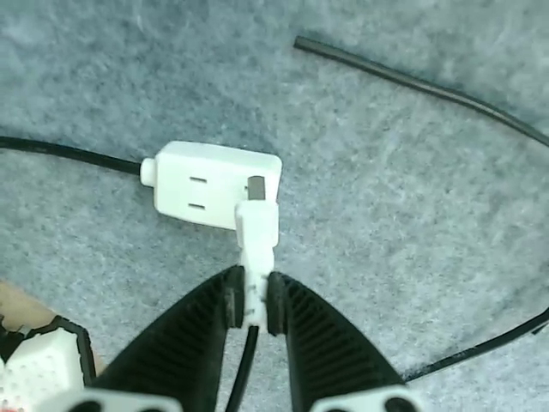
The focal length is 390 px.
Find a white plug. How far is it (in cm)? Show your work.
Position in the image: (199, 179)
Edges: (140, 173), (276, 196)
Size in the image = sqrt((276 - 140)^2 + (196 - 173)^2) = 138 px
Physical size ≈ 5.6 cm
Depth = focal length * physical size / size in the image = 390 * 5.6 / 138 = 15.8 cm
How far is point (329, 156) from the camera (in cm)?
16.3
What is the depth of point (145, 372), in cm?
8.1
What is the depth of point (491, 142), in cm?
16.0
